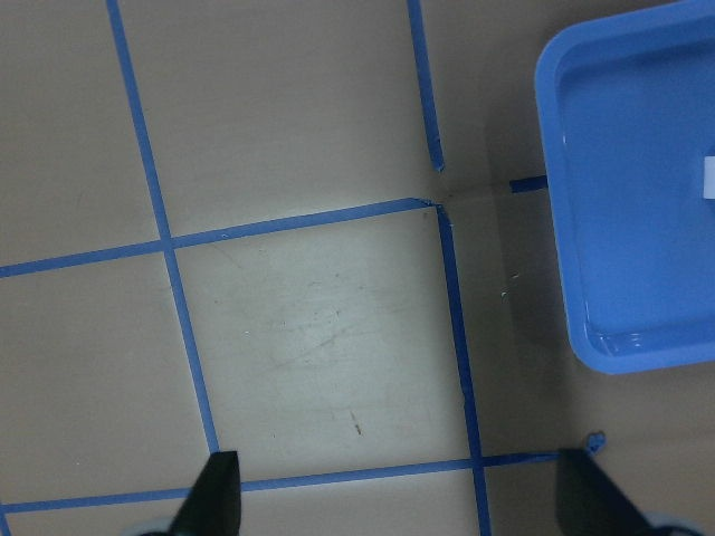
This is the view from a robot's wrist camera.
pixel (88, 183) depth:
45 centimetres
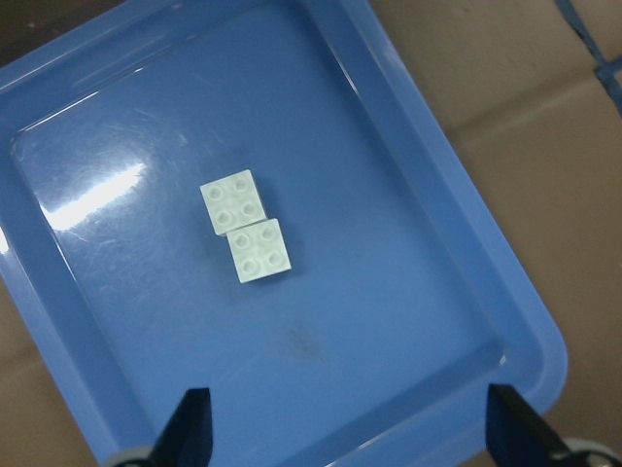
pixel (80, 20) depth:
30 centimetres
